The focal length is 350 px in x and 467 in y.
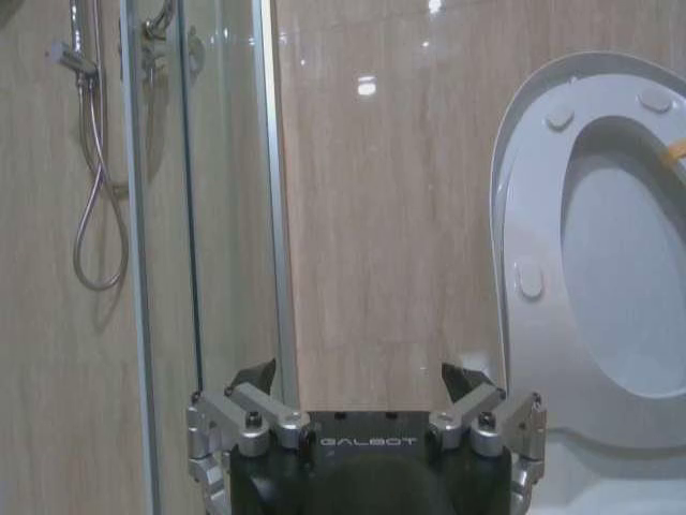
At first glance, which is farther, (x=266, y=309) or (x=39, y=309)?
(x=39, y=309)

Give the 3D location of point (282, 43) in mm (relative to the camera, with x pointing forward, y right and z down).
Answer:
(906, -163, -426)

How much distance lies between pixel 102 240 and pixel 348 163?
2.209 ft

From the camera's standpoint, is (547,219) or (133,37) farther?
(547,219)

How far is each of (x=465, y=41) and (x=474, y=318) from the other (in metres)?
0.511

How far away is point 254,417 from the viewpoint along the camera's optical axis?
12.1cm

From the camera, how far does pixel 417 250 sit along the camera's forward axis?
2.827 ft

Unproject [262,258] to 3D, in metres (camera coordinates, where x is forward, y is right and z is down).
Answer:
(0.804, -0.191, -0.008)

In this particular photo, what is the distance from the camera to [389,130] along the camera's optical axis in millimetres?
876

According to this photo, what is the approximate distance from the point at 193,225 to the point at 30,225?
808 millimetres

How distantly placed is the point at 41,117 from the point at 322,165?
0.807 meters

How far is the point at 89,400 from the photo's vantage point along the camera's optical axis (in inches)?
36.31

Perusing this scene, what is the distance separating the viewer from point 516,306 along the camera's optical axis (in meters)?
0.491

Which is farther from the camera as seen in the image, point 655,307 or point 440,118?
point 440,118

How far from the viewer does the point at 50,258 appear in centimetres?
95.9

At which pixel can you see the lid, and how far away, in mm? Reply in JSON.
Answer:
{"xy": [627, 269], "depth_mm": 540}

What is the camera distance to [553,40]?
2.736 ft

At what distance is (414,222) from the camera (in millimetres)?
864
